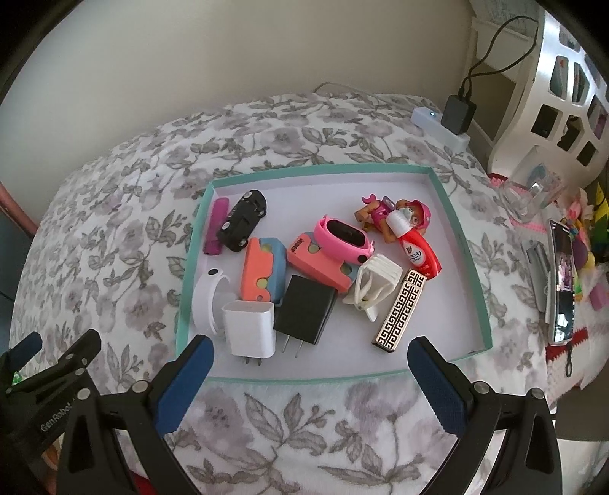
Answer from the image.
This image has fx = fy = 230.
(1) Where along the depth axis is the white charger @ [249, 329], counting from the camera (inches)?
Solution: 7.1 in.
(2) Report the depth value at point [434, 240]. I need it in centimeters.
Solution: 24.4 cm.
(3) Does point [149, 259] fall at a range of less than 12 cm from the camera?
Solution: No.
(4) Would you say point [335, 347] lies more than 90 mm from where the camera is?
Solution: Yes.
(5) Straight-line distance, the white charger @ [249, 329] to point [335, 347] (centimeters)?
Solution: 7.9 cm.
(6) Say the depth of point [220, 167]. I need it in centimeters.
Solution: 32.2 cm.
